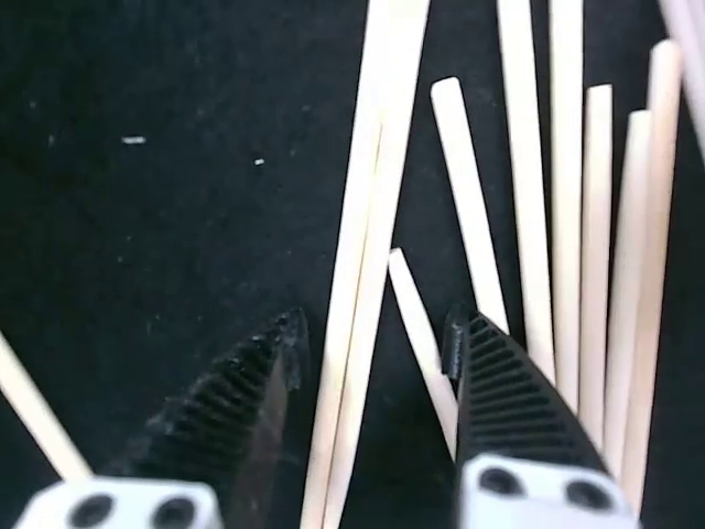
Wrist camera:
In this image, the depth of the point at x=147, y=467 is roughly 8.1 centimetres.
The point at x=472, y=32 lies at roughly 9.9 centimetres from the camera.
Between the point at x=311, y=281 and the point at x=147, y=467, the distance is 4.9 centimetres.
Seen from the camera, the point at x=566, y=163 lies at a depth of 10.5 centimetres.
